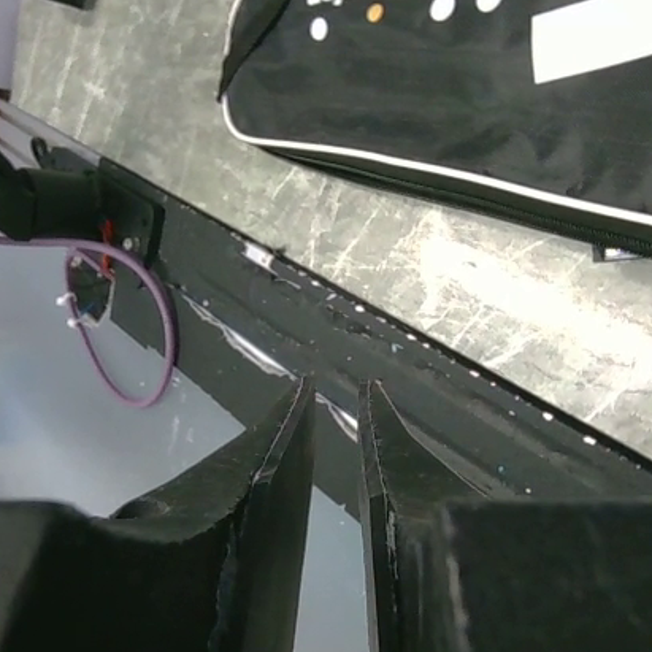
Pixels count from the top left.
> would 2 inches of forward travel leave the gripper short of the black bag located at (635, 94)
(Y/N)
Y
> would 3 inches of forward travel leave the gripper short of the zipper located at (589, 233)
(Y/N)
Y
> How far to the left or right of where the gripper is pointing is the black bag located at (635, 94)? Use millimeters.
The off-center distance of the black bag located at (635, 94) from the gripper centerline is 100 millimeters to the right.
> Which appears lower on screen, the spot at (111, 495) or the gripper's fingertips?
In the frame, the spot at (111, 495) appears lower than the gripper's fingertips.
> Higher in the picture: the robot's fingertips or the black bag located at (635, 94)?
The black bag located at (635, 94) is higher in the picture.
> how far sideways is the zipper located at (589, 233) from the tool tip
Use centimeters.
The side-to-side move that centers the gripper on the zipper located at (589, 233) is 9.1 centimeters to the right.
